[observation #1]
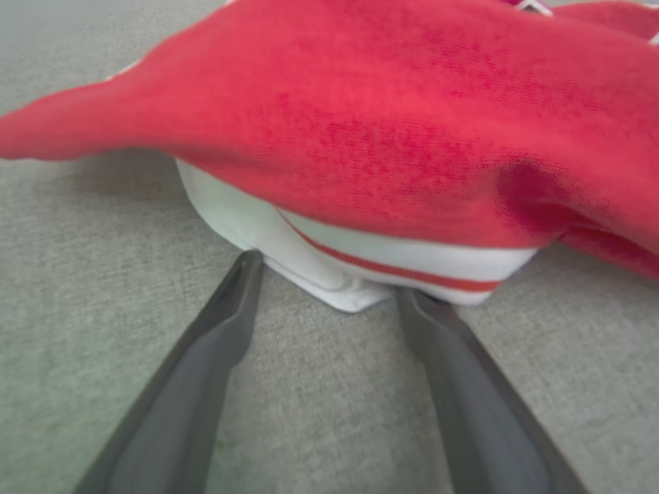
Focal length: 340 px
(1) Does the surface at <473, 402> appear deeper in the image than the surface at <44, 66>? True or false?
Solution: False
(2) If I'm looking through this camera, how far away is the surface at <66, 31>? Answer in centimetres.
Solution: Roughly 15.8 cm from the viewpoint.
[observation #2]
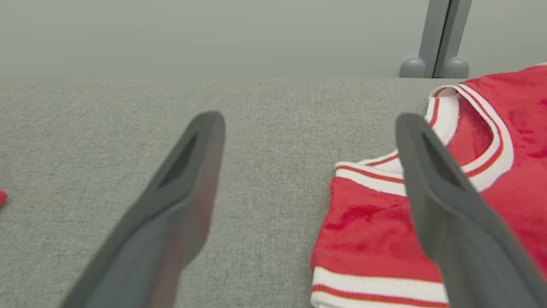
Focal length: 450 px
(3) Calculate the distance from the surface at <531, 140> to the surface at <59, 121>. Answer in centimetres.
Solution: It's about 32.6 cm.
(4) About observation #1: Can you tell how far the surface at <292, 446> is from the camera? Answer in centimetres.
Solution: Roughly 7.4 cm from the viewpoint.
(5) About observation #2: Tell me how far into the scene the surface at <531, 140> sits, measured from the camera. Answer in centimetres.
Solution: The camera is 27.5 cm from the surface at <531, 140>.
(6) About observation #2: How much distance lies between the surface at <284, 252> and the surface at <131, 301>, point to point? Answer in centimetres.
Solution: Roughly 16.8 cm in a straight line.
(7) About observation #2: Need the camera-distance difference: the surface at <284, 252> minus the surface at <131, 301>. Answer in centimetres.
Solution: The surface at <284, 252> sits 16.3 cm further back.
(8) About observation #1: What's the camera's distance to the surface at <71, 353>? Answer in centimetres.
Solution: Estimated at 8.0 cm.
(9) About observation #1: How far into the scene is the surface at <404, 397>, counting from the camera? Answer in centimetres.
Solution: About 8.0 cm from the camera.
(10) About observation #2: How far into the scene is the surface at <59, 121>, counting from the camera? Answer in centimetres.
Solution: Estimated at 33.6 cm.
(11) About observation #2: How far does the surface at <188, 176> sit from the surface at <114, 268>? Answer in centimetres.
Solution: approx 2.1 cm
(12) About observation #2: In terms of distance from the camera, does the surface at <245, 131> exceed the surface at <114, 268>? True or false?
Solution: True
